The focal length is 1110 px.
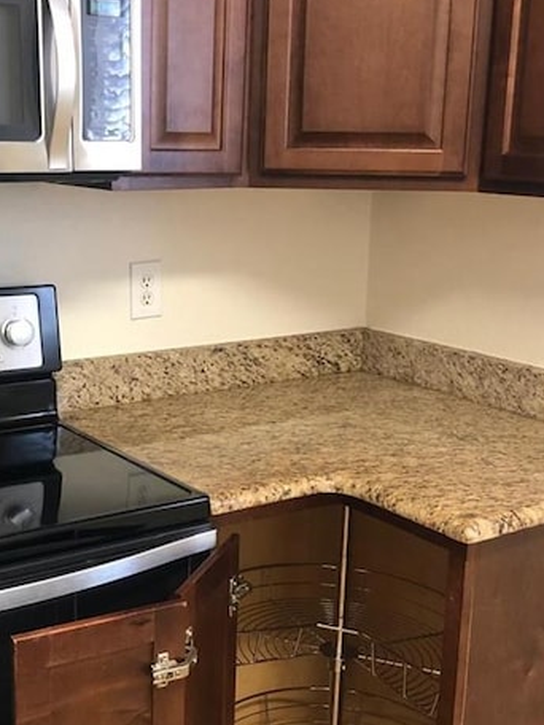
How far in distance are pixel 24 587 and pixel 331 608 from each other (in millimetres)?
957

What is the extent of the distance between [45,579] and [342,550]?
0.76 metres

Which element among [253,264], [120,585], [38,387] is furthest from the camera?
[253,264]

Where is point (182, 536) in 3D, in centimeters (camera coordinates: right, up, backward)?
(-13, -25, -157)

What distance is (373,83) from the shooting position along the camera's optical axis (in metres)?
1.92

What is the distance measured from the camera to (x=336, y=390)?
2365 millimetres

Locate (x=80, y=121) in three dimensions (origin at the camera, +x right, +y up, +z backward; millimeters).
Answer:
(-286, 359, -1643)

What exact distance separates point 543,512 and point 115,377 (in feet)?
2.87

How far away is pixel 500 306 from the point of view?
2.27 meters

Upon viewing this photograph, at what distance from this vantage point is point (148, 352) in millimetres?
2213

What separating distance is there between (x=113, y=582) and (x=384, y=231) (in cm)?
123

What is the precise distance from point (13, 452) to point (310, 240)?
0.90 meters

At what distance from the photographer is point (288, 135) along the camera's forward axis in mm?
1953

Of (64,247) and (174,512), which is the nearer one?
(174,512)

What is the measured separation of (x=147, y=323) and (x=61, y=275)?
8.5 inches

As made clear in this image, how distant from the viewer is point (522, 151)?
188cm

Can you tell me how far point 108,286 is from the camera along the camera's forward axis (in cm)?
214

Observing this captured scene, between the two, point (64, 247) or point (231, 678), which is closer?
point (231, 678)

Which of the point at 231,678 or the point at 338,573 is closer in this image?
the point at 231,678

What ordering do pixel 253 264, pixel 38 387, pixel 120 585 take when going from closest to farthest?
pixel 120 585 → pixel 38 387 → pixel 253 264

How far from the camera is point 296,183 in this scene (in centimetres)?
198

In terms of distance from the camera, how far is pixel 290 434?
200cm

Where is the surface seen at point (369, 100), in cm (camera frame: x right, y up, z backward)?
(17, 45, -193)
